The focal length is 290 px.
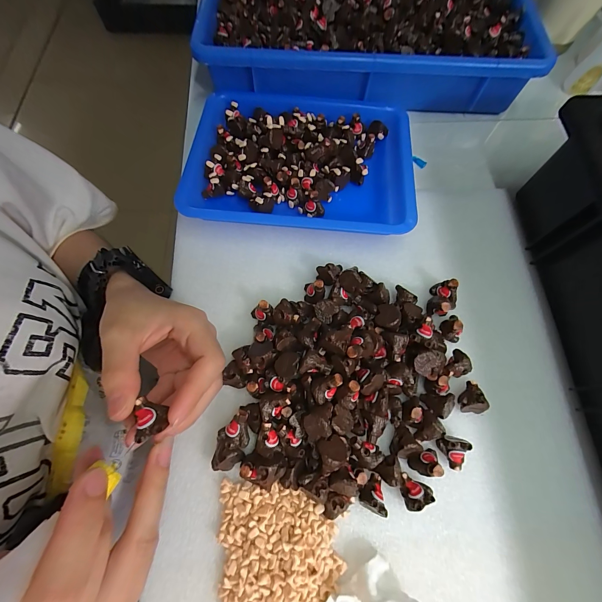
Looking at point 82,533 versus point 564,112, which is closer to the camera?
point 82,533

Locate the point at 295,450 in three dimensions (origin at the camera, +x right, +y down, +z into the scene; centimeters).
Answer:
(-0.4, 10.6, 20.7)

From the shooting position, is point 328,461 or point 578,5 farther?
point 578,5

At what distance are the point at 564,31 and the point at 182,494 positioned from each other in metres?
0.652

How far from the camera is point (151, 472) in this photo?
0.527 ft

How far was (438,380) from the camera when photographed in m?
0.222

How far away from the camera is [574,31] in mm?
372

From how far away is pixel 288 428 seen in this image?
21.0 cm

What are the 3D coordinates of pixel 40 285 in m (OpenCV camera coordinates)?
(-0.189, -0.012, 0.212)

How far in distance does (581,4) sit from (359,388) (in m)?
0.523

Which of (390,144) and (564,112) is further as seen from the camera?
(390,144)

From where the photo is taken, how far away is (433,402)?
0.224m

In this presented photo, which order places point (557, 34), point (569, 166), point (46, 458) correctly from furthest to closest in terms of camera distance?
point (557, 34)
point (569, 166)
point (46, 458)

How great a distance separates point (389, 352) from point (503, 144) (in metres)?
0.362

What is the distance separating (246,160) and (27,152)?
0.192 m

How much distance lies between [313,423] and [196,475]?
9.8 centimetres

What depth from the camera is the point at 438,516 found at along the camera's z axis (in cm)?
20.9

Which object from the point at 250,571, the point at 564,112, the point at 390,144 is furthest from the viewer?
the point at 390,144

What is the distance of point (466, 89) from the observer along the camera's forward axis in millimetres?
316

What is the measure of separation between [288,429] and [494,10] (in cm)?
52.2

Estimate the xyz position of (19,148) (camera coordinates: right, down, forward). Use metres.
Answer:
(-0.245, -0.133, 0.255)

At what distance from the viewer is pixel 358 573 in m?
0.194

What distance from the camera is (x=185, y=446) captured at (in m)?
0.219
